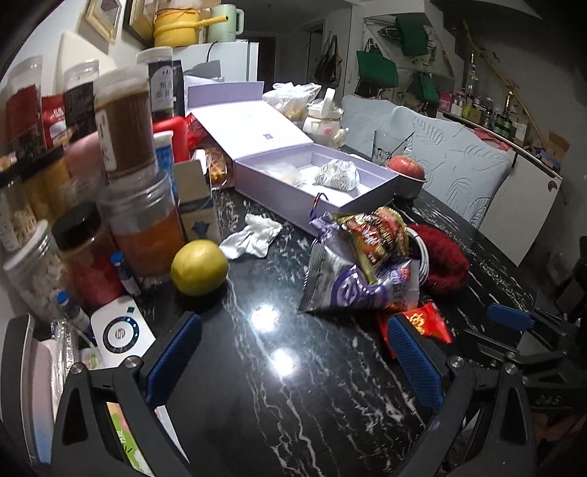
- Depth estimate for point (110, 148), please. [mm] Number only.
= 137
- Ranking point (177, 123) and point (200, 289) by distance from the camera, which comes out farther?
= point (177, 123)
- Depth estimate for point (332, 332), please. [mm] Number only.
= 198
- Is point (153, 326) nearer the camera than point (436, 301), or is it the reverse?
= point (153, 326)
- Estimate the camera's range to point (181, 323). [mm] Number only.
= 92
